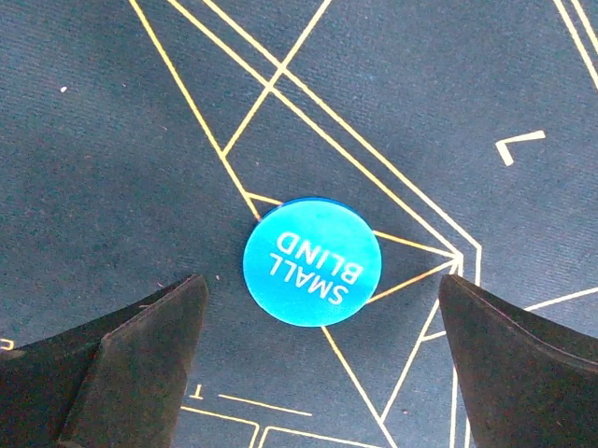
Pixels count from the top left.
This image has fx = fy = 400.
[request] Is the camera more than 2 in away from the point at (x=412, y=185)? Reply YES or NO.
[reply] YES
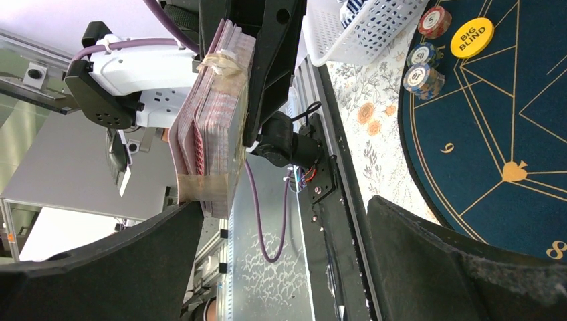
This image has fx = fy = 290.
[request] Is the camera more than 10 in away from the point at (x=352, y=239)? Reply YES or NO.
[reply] YES
